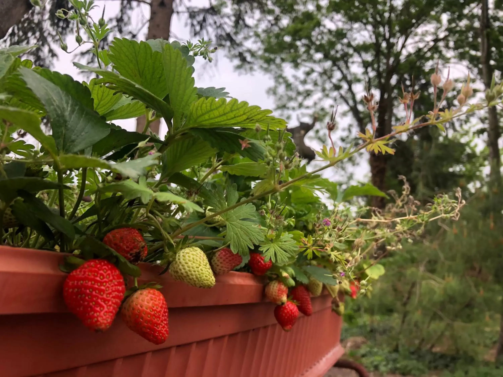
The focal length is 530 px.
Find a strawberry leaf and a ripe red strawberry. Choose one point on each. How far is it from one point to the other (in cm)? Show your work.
Strawberry leaf: pixel (230, 115), depth ~ 31.5 cm
Ripe red strawberry: pixel (94, 293), depth ~ 26.6 cm
Gap across the image ~ 11.6 cm
Depth gap = 31.5 - 26.6 = 4.9 cm
Total distance = sqrt(gap across the image**2 + depth gap**2) = sqrt(11.6**2 + 4.9**2) = 12.6 cm
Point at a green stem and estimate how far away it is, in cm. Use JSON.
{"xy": [61, 206], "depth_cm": 30.0}
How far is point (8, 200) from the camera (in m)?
0.278
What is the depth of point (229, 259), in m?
0.384
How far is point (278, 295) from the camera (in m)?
0.459
